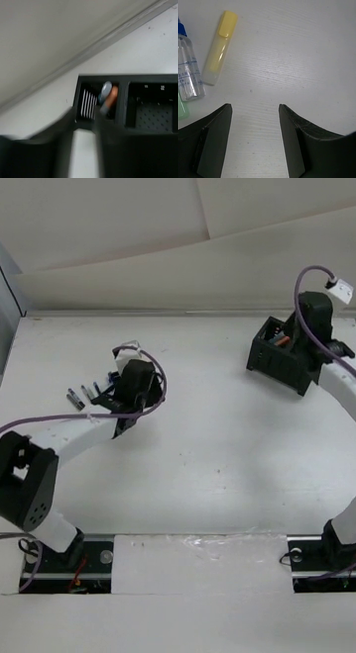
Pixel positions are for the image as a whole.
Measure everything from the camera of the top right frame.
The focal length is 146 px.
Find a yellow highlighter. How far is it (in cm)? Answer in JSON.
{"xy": [219, 48], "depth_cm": 22.0}
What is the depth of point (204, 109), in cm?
22.3
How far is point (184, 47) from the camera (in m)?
0.198
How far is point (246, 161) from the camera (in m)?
0.236
